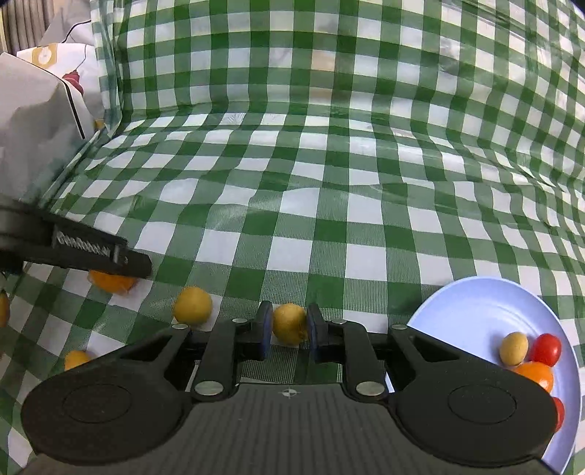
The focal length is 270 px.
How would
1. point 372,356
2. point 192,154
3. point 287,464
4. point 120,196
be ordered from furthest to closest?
point 192,154 > point 120,196 > point 372,356 > point 287,464

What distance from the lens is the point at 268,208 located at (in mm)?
243

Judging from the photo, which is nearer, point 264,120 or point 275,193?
point 275,193

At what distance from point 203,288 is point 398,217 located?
0.591 ft

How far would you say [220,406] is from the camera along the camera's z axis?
0.165 ft

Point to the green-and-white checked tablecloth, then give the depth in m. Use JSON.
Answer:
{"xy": [322, 234], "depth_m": 0.227}

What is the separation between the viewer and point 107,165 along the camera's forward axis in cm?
28.9

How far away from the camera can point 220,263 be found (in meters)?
0.21

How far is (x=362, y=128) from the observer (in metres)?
0.34

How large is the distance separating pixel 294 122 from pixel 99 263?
31.5 cm

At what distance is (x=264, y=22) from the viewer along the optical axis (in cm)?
28.5

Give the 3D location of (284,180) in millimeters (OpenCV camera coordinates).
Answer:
(-5, -64, 268)

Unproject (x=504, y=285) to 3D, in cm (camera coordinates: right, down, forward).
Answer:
(17.2, 3.3, 16.7)

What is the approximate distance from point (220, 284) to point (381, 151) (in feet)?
0.78

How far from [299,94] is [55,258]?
0.37m

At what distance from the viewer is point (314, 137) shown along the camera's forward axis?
0.32m

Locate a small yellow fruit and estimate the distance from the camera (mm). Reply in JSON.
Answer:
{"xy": [289, 323], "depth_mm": 132}

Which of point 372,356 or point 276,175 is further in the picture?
point 276,175

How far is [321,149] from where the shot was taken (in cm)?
30.6
